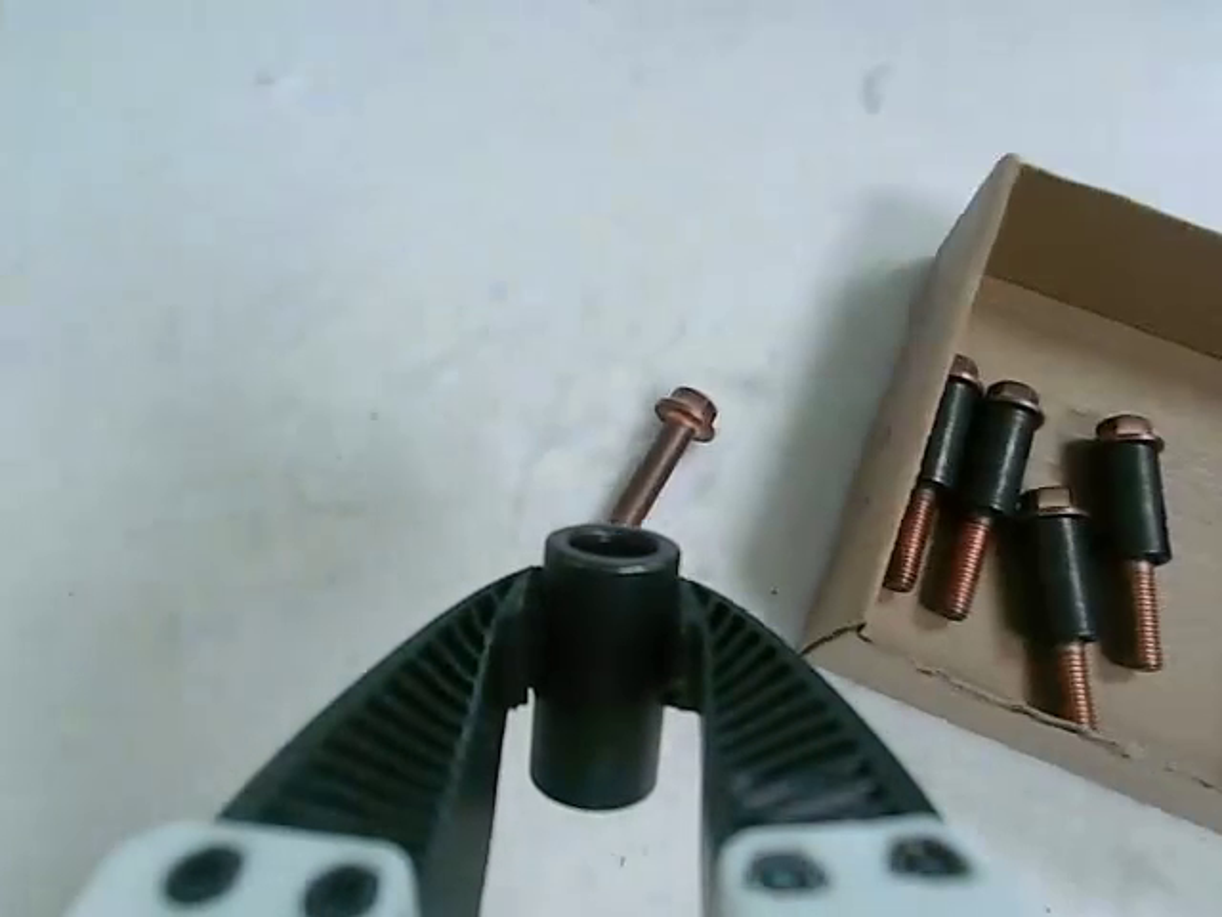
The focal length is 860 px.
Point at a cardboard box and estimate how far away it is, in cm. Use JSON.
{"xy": [915, 411], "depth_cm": 22.9}
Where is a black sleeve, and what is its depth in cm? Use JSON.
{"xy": [602, 660], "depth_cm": 12.4}
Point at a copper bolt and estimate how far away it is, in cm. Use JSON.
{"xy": [655, 461], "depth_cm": 25.2}
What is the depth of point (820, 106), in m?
0.314
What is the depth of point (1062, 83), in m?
0.325
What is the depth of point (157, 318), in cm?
26.7
